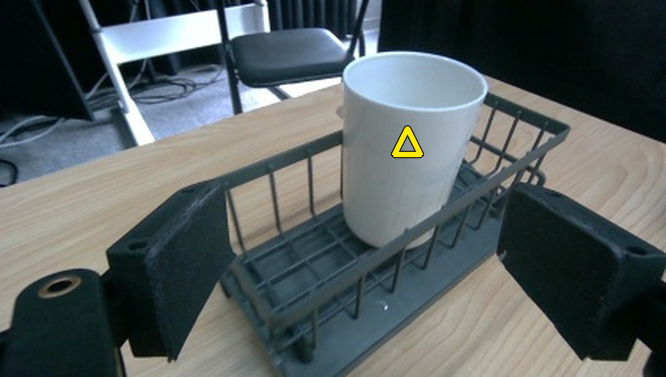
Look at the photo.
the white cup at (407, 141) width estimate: 6.4 cm.
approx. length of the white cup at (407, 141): 11.7 cm.
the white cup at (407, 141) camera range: 15.9 cm.
